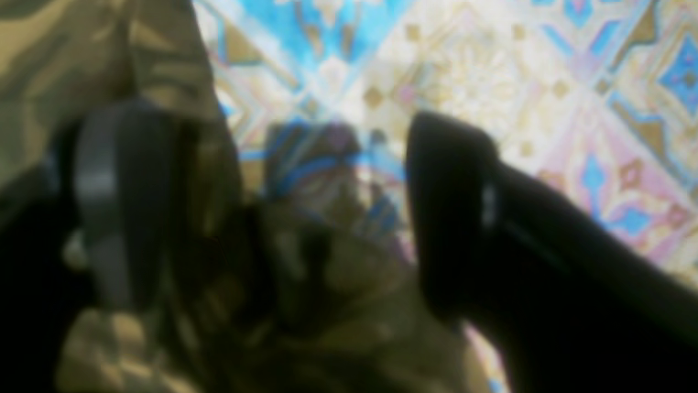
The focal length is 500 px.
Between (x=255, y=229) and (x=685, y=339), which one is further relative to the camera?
(x=255, y=229)

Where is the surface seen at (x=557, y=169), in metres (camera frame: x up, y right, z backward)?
(0.013, 0.091, -0.238)

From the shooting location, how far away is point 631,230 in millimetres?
258

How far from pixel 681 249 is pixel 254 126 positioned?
220mm

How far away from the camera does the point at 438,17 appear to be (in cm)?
20.7

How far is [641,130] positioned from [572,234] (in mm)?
209

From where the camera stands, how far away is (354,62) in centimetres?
19.6

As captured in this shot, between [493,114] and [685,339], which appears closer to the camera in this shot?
[685,339]

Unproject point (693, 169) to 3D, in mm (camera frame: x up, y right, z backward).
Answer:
(14, 165, -269)

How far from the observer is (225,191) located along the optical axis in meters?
0.154

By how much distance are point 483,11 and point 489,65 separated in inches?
0.89

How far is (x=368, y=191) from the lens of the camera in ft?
0.670

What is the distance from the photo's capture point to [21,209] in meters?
0.071

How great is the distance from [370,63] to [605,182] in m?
0.127

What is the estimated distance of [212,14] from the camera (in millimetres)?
172

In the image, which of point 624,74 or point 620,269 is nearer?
point 620,269

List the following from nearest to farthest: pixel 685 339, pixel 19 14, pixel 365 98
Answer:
pixel 685 339 < pixel 19 14 < pixel 365 98

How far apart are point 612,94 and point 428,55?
95mm

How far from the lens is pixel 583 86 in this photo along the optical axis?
9.40 inches

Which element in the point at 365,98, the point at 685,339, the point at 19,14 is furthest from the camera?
the point at 365,98

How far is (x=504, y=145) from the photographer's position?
0.740 feet

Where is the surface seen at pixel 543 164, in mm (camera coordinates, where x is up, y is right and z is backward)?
(15, 84, -235)
